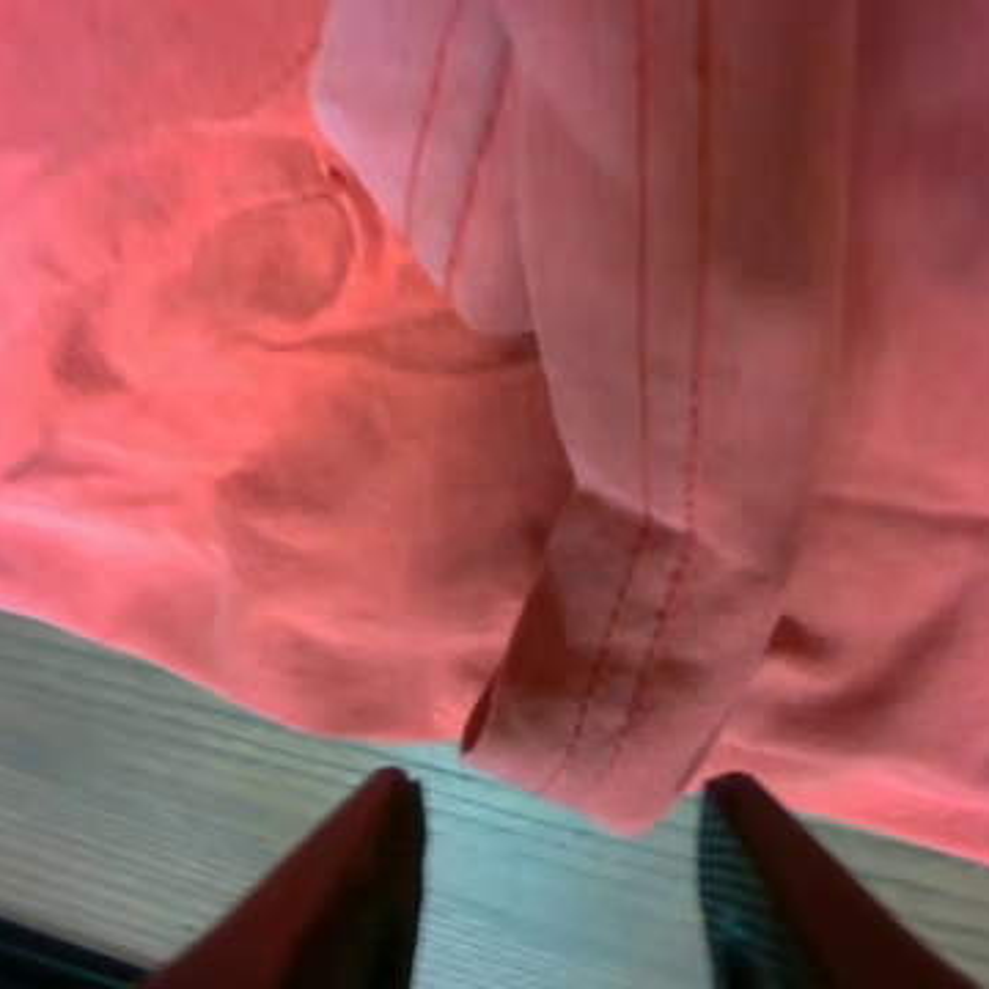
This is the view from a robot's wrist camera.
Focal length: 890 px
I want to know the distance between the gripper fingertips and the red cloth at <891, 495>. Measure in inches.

2.6 inches, roughly.

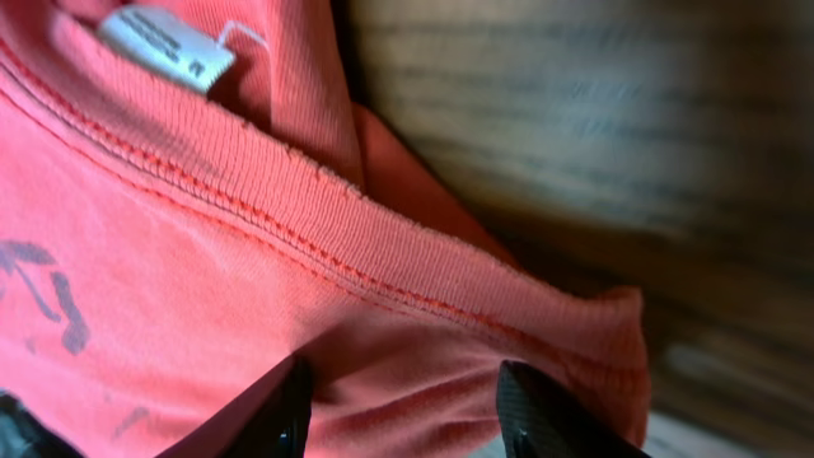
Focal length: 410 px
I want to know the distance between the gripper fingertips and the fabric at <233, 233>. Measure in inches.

2.0 inches, roughly.

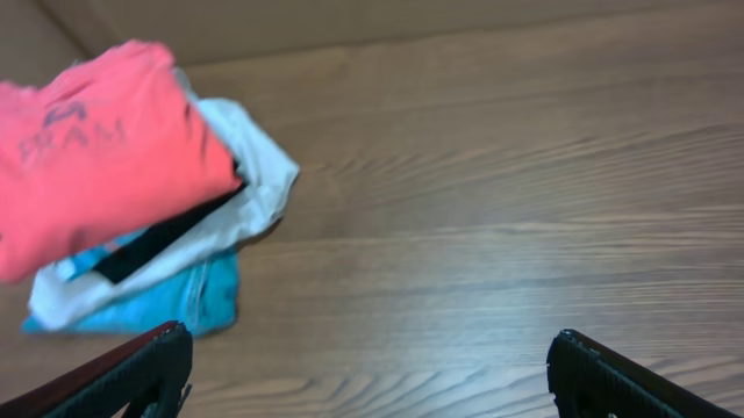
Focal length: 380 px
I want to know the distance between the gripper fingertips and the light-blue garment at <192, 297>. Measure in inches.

15.4 inches, roughly.

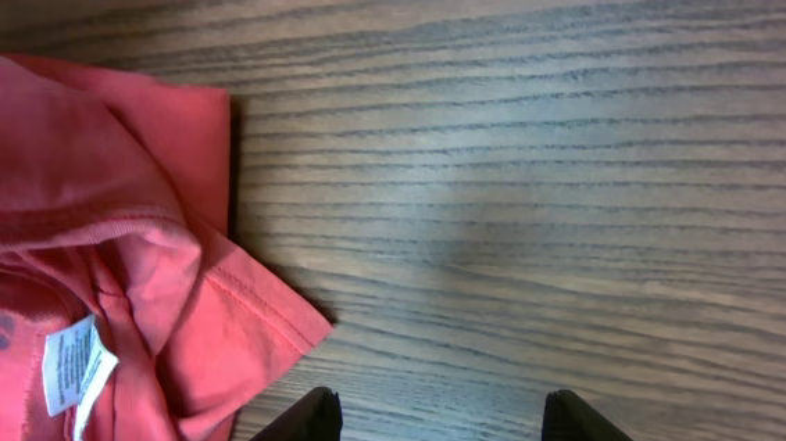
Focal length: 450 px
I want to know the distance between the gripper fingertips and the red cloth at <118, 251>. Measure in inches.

6.4 inches, roughly.

